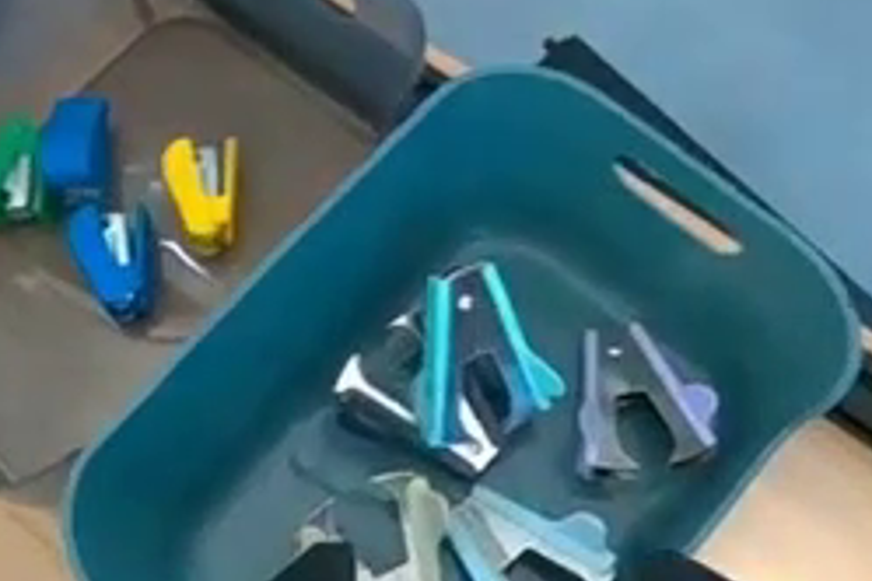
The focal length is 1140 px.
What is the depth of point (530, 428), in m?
0.378
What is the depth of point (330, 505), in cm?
35.9
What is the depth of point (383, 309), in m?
0.385
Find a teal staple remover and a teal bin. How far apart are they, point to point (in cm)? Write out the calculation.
Teal staple remover: at (488, 372), depth ≈ 37.5 cm
Teal bin: at (520, 180), depth ≈ 37.3 cm
Gap across the image ≈ 6.4 cm
Depth gap = 37.5 − 37.3 = 0.2 cm
Distance = √(gap across the image² + depth gap²) = √(6.4² + 0.2²) = 6.4 cm
